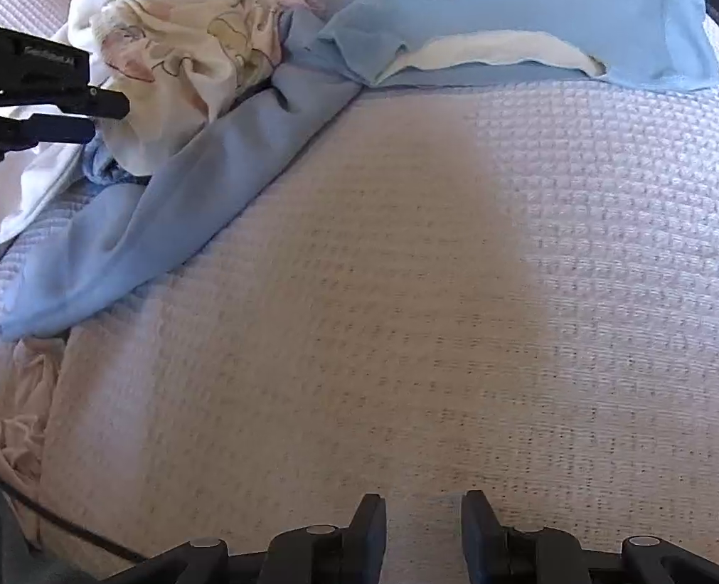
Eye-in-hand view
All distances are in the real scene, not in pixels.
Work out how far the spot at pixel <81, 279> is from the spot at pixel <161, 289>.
6.5 cm
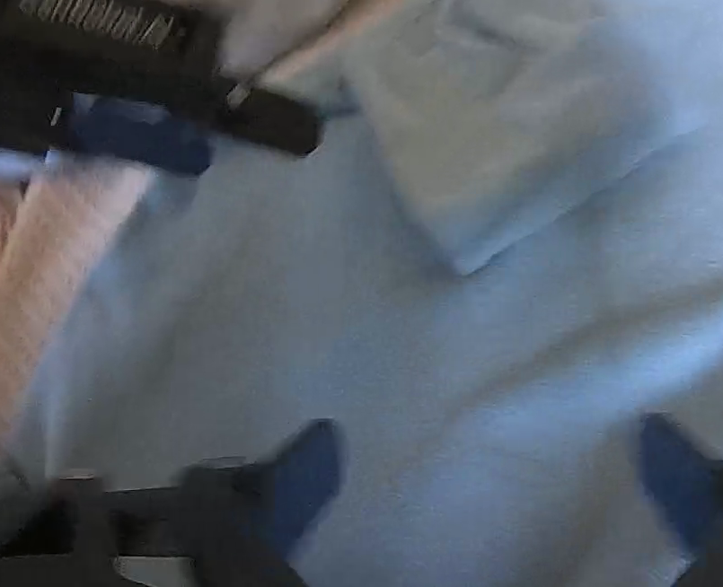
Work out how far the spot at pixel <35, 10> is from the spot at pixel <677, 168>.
20.9 cm
